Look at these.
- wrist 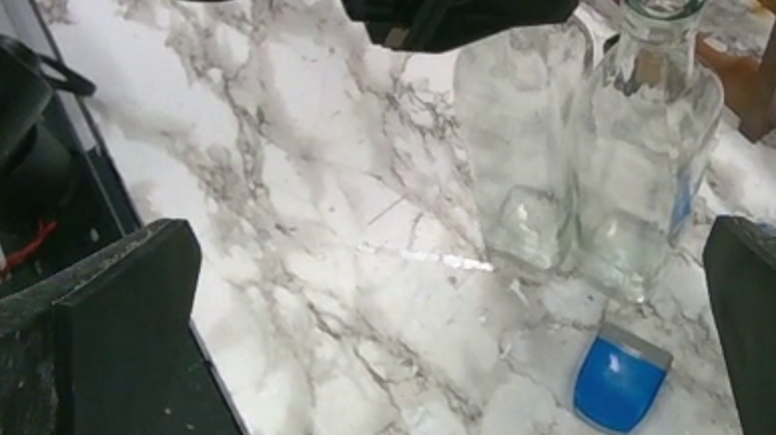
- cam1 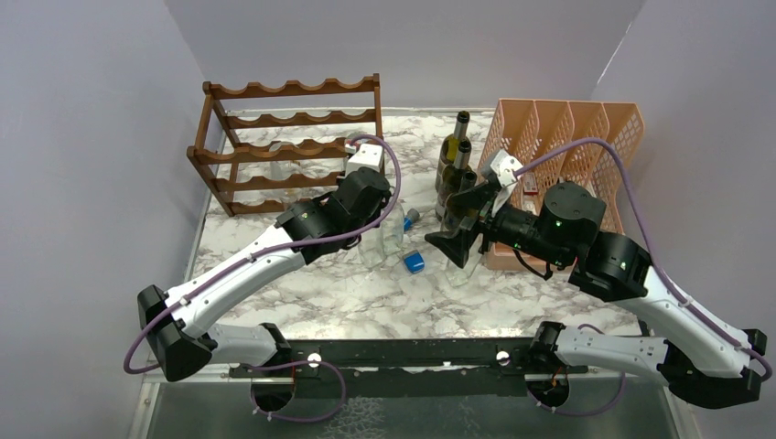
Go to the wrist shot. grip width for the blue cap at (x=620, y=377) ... 4 cm.
